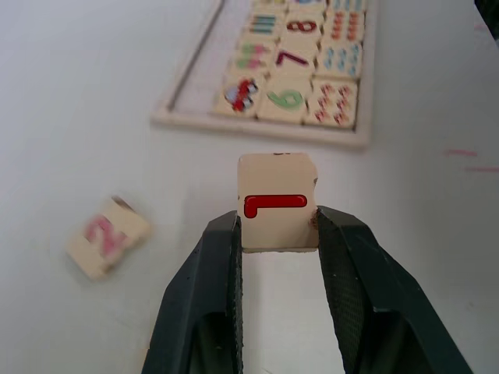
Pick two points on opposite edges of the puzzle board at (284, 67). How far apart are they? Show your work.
Actual span ≈ 12.4 cm
Edges: (185, 61), (373, 74)
Apparent span = √((373 − 185)² + (74 − 61)²) = 188 px
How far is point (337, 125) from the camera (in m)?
0.168
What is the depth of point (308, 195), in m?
0.100
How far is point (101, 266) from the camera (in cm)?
14.3
